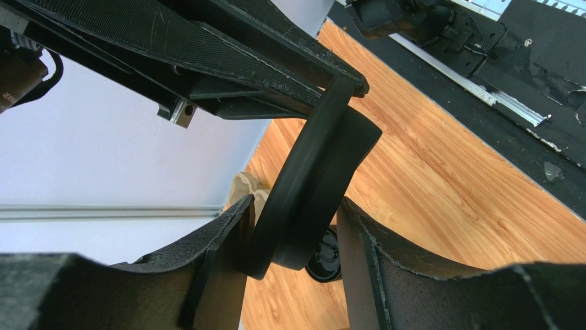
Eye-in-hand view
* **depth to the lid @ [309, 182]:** 4 inches
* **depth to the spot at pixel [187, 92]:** 6 inches
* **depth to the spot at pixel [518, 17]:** 14 inches
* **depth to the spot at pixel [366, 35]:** 15 inches
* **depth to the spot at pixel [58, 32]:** 4 inches
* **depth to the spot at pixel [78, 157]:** 27 inches
